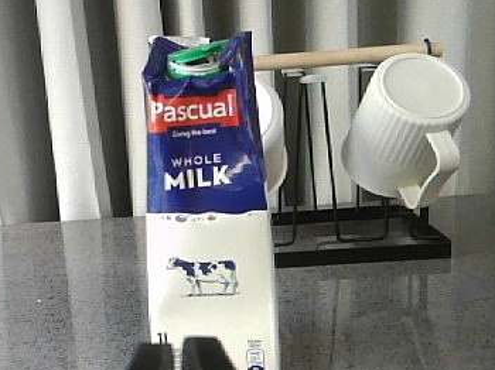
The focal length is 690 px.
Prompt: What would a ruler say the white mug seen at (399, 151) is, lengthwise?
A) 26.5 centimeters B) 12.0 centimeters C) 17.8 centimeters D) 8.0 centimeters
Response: B

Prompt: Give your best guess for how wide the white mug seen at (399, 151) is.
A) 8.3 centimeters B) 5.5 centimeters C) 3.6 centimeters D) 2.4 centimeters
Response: A

